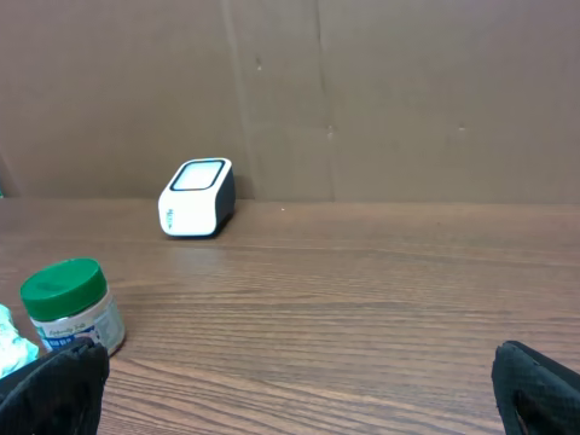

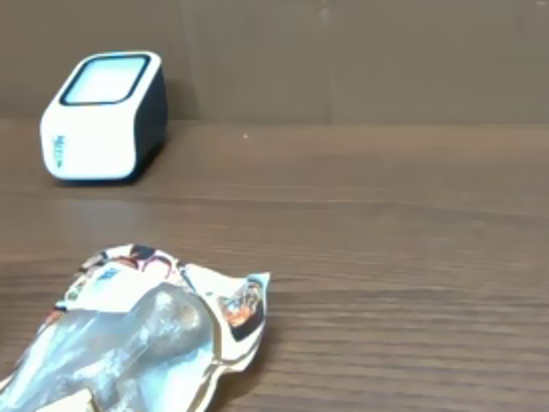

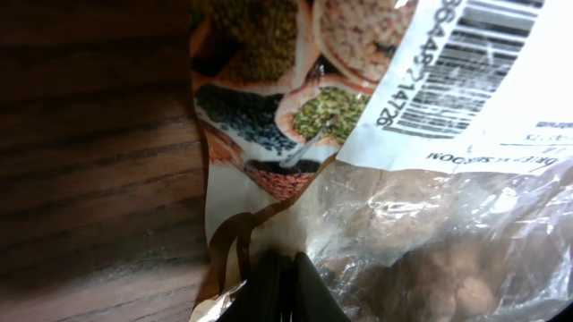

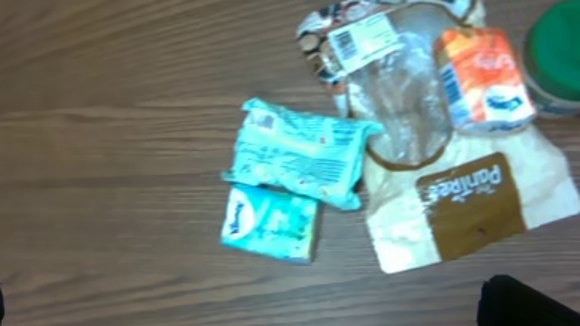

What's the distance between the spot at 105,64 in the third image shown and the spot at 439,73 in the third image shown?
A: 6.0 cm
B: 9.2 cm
A
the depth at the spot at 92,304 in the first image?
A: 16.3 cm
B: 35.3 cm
B
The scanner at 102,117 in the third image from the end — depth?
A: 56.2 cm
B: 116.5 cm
A
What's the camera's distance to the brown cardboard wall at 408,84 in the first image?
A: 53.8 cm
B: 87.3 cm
A
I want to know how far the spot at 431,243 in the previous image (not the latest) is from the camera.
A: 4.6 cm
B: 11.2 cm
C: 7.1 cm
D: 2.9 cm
B
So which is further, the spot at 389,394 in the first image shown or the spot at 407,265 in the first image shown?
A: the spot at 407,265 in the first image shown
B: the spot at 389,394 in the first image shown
A
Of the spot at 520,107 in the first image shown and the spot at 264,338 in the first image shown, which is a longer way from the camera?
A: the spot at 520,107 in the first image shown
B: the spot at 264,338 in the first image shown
A
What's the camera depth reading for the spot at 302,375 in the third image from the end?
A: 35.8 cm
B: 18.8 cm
A
